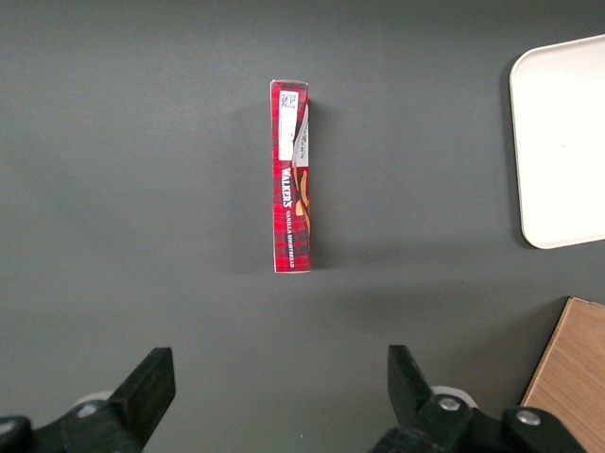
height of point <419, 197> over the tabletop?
Its height is 0.0 cm.
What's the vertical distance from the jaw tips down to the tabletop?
The tips are 35.9 cm up.
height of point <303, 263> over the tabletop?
It's 8.5 cm up.
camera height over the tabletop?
It's 51.0 cm up.
